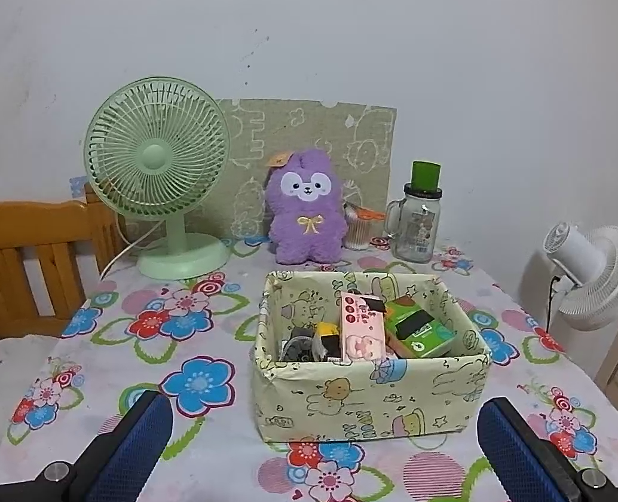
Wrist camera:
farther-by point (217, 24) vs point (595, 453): 340 mm.
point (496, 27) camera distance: 637 mm.
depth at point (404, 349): 314 mm.
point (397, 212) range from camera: 692 mm.
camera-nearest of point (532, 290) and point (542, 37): Point (542, 37).
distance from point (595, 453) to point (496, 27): 825 mm.
